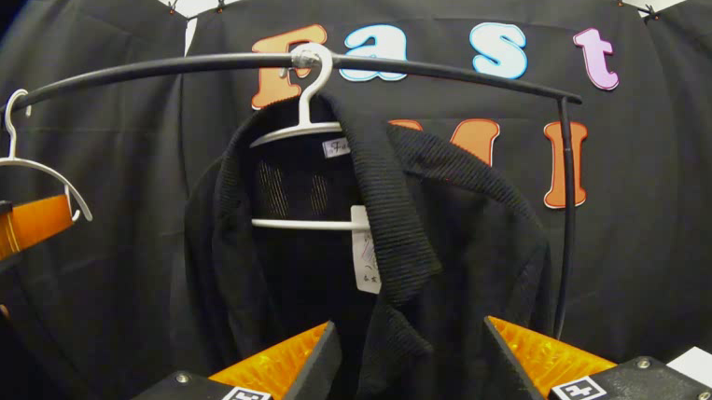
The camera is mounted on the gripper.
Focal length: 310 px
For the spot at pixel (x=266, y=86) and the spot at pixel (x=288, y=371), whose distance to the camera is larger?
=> the spot at pixel (x=266, y=86)
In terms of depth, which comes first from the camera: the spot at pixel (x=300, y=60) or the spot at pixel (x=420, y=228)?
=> the spot at pixel (x=420, y=228)
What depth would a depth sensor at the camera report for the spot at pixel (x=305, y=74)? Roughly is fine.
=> 91 centimetres
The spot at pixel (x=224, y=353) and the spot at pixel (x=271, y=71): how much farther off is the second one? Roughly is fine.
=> 60 centimetres
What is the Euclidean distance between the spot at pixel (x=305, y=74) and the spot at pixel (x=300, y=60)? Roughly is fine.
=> 74 centimetres
